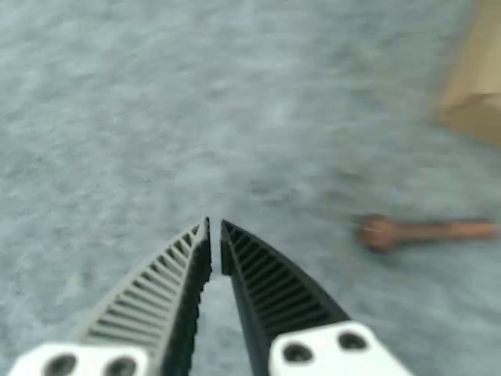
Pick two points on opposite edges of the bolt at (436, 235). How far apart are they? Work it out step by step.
Physical size ≈ 6.9 cm
Edge pixels: (357, 232), (493, 238)
Size in the image = √((493 − 357)² + (238 − 232)²) = 136 px
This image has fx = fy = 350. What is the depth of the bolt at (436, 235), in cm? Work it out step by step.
Distance from the camera = focal length × physical size / size in the image = 350 × 6.9 / 136 = 17.8 cm
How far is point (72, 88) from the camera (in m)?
0.181
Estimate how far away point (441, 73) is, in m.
0.185
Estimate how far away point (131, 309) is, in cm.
8.9
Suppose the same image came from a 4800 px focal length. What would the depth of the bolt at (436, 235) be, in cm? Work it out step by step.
Distance from the camera = focal length × physical size / size in the image = 4800 × 6.9 / 136 = 243.5 cm
